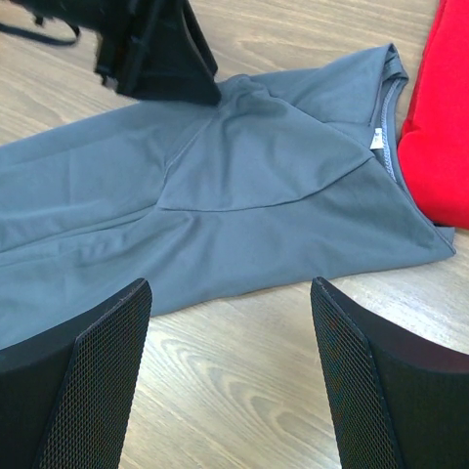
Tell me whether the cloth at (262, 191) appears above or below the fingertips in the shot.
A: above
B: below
A
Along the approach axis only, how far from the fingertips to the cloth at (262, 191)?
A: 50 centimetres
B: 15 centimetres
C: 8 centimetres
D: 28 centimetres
B
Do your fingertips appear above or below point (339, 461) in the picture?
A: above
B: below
A
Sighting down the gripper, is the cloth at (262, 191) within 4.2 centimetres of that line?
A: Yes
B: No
B
